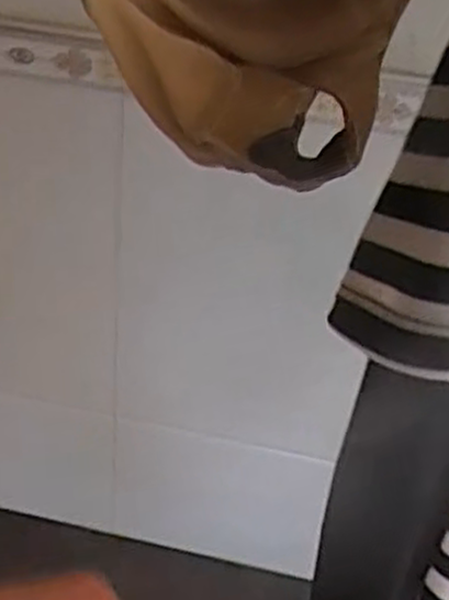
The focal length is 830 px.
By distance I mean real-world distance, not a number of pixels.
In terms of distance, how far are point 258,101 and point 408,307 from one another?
0.163 metres

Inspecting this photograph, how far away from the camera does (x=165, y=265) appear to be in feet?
4.854

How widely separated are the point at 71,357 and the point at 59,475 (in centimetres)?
29.8

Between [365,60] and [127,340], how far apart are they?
121.3 cm

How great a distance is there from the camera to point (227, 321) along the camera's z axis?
1.535 metres

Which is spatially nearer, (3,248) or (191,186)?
(191,186)

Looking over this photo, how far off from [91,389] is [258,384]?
32.6cm

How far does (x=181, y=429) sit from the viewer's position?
5.445 feet

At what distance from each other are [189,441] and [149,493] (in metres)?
0.169

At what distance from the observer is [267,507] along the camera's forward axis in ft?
5.889

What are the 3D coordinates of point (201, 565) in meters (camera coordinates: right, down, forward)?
(-0.045, 0.513, 1.643)

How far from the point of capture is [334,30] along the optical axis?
1.298 ft

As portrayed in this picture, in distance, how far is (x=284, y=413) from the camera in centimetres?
163.5

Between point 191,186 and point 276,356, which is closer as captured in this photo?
point 191,186

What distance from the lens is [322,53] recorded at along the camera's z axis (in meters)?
0.392

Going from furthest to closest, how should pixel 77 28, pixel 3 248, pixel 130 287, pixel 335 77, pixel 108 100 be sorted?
pixel 3 248 > pixel 130 287 > pixel 108 100 > pixel 77 28 > pixel 335 77

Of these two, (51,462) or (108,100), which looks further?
(51,462)

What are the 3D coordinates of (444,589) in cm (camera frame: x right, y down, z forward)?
(10.5, 13.8, 40.5)

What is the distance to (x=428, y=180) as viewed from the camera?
258mm

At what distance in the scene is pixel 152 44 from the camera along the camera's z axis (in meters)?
0.276

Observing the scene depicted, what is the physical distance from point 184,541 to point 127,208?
30.95 inches

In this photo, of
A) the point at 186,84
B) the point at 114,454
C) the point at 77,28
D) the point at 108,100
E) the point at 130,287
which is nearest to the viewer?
the point at 186,84

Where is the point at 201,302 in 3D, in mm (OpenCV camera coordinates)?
(-42, 4, 1518)
